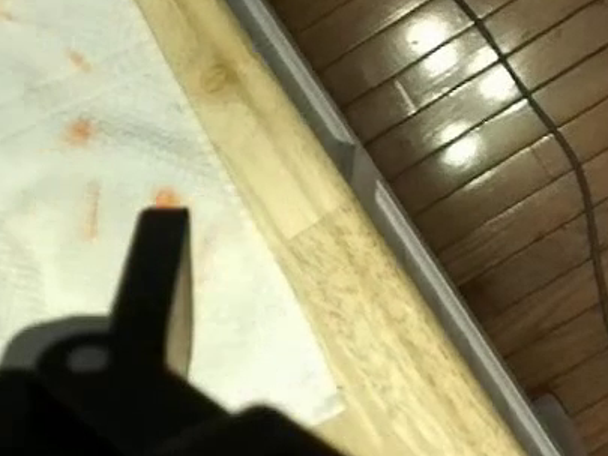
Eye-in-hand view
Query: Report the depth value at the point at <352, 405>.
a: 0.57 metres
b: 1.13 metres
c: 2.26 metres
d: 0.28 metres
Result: a
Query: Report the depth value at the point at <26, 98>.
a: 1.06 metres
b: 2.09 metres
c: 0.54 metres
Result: c
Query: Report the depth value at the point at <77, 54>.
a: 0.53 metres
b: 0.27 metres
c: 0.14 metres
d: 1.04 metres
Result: a
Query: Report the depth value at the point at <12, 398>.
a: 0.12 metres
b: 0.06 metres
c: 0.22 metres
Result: a
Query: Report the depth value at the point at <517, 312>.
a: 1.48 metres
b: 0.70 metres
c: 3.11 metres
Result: a
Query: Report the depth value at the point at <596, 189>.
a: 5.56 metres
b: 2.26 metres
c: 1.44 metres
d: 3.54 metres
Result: c
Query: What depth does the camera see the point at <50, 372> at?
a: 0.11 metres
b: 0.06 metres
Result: a
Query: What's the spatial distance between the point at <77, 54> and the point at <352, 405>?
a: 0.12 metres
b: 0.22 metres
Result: b
